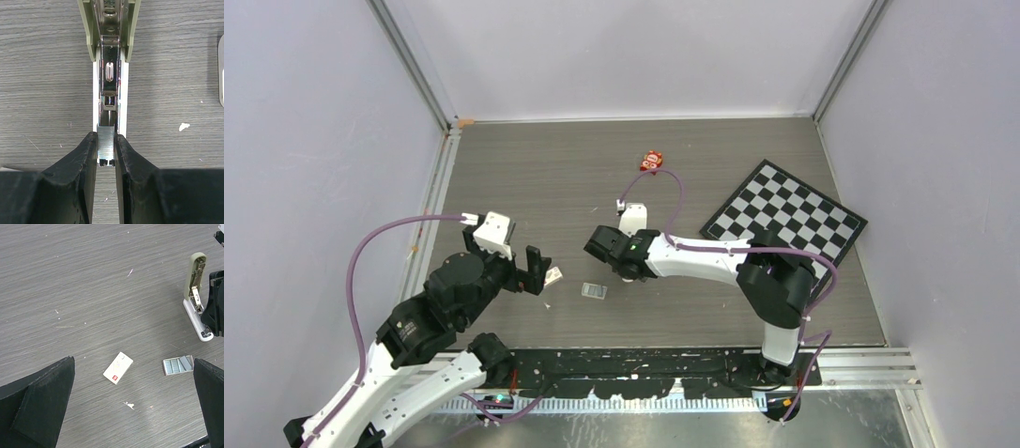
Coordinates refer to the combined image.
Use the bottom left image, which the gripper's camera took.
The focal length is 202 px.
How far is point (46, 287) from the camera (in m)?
0.443
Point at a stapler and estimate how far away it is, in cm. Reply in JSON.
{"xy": [194, 294], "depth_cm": 40.6}
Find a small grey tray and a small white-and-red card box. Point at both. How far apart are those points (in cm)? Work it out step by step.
Small grey tray: at (178, 364), depth ≈ 39.3 cm
Small white-and-red card box: at (118, 366), depth ≈ 37.7 cm
Offset across the image ≈ 11.5 cm
Depth offset = 39.3 − 37.7 = 1.6 cm
Straight-line distance = √(offset across the image² + depth offset²) = √(11.5² + 1.6²) = 11.6 cm
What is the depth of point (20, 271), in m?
0.452
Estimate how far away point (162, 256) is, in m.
0.489
